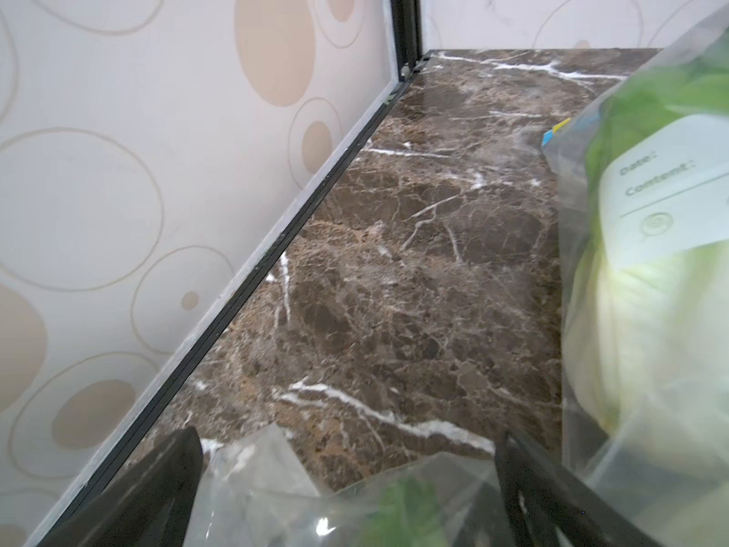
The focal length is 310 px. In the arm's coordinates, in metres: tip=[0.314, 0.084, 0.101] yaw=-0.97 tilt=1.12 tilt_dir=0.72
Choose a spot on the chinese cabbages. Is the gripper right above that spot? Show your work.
Chinese cabbages: pixel (670, 332)
Going straight down, the gripper lands at: (386, 476)
Gap right in the picture ≈ 0.117 m
Gap up in the picture ≈ 0.035 m
Picture right, in the arm's axes = (cos(yaw), sin(yaw)) = (cos(-0.97), sin(-0.97)) = (0.565, -0.825)
Picture up, in the arm's axes = (-sin(yaw), cos(yaw)) = (0.825, 0.565)
Move = gap right × picture right + gap up × picture up = 0.117 × (0.565, -0.825) + 0.035 × (0.825, 0.565) = (0.095, -0.077) m
Goal = tip + move = (0.314, 0.084) + (0.095, -0.077) = (0.409, 0.007) m
Length of the move = √(0.095² + (-0.077)²) = 0.122 m
Lined up (within 0.02 m)? 0.122 ≥ 0.02, so no
